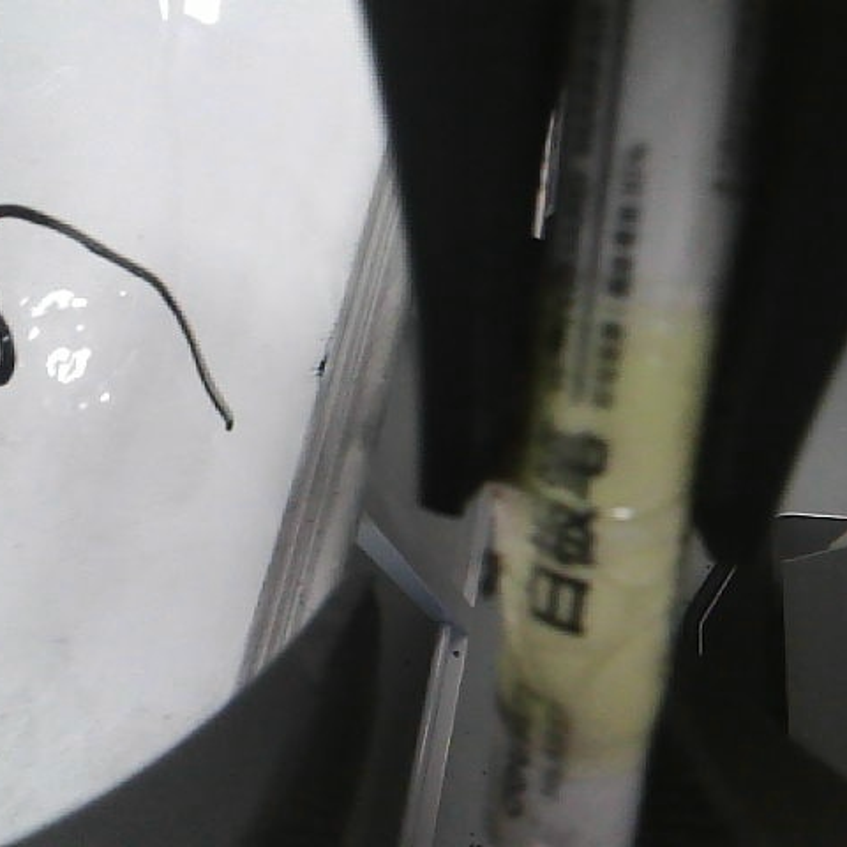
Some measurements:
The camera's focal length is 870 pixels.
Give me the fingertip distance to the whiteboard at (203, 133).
Distance is 0.176 m.
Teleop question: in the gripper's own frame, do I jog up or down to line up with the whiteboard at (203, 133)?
Shift up.
